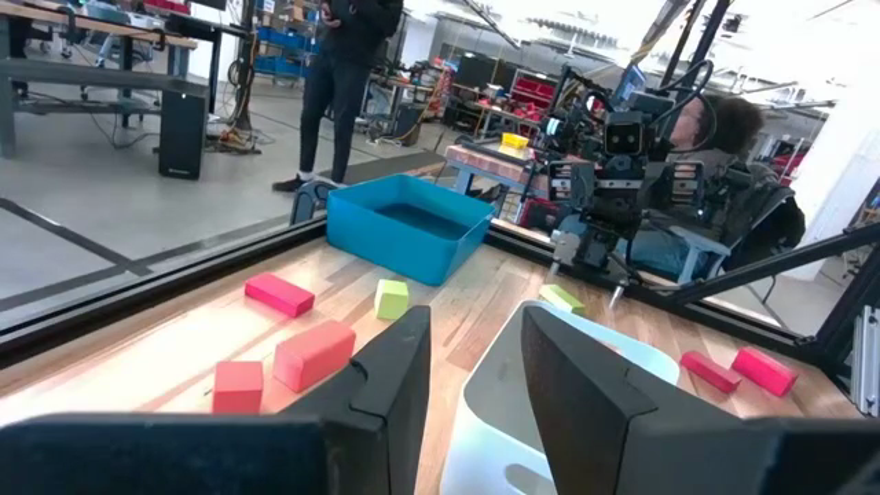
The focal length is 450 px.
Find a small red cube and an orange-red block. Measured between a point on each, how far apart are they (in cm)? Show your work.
Small red cube: at (272, 290), depth ≈ 43.2 cm
Orange-red block: at (312, 355), depth ≈ 33.7 cm
Gap in the image plane ≈ 7.8 cm
Depth gap = 43.2 - 33.7 = 9.5 cm
Total distance = sqrt(gap in the image plane^2 + depth gap^2) = sqrt(7.8^2 + 9.5^2) = 12.3 cm
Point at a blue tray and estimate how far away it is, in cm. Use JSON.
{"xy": [382, 224], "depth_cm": 55.7}
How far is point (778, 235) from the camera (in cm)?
194.4
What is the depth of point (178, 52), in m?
3.52
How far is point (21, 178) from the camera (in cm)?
241.9
